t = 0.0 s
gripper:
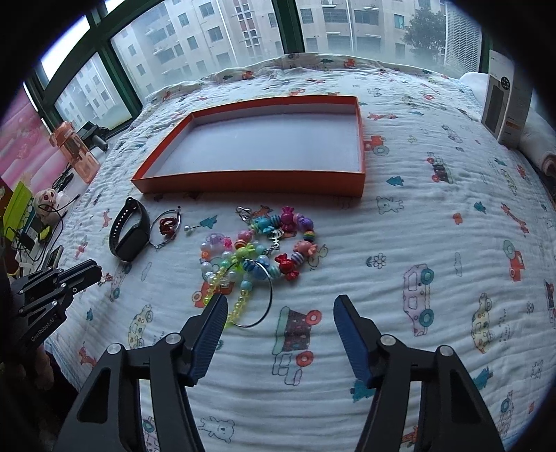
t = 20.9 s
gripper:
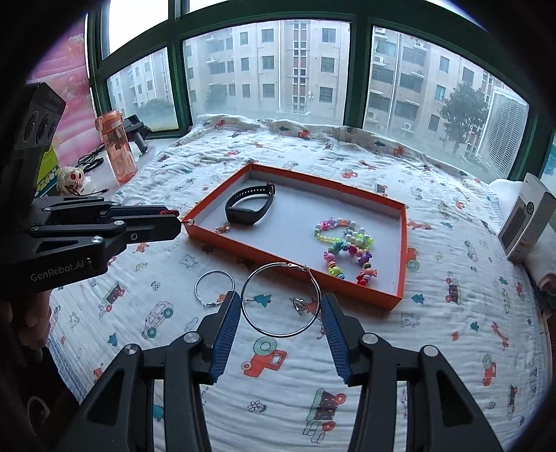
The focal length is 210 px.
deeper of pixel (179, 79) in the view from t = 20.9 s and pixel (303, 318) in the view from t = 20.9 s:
pixel (179, 79) in the view from t = 20.9 s
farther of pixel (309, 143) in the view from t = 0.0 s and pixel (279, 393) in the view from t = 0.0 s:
pixel (309, 143) in the view from t = 0.0 s
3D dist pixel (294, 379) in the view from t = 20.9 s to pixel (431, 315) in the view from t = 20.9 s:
18.3 cm
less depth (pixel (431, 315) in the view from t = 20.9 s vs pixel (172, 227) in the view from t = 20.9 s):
pixel (172, 227) in the view from t = 20.9 s
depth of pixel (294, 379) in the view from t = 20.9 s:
17.0 cm
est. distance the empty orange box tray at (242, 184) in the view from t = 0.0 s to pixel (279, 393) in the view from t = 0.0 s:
18.7 cm
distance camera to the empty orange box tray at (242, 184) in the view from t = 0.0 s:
20.8 cm
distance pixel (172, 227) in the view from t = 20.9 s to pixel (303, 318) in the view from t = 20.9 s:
15.8 cm
